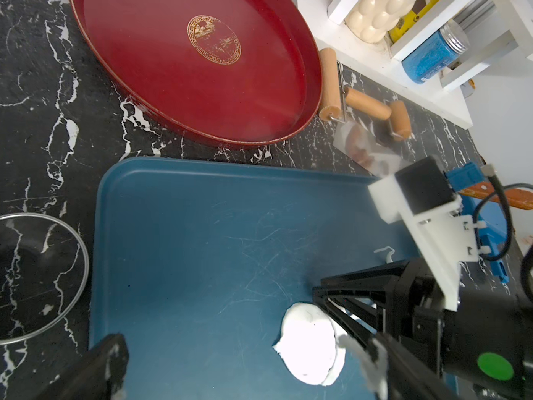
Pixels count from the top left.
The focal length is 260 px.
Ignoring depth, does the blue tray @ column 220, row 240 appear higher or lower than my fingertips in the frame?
In the frame, the blue tray @ column 220, row 240 appears higher than the fingertips.

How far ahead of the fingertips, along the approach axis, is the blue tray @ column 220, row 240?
13.5 centimetres or so.

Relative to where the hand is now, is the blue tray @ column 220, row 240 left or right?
From what I can see, left.

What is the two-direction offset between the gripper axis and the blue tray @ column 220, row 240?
You'd move 2.7 centimetres to the left and 4.9 centimetres down.

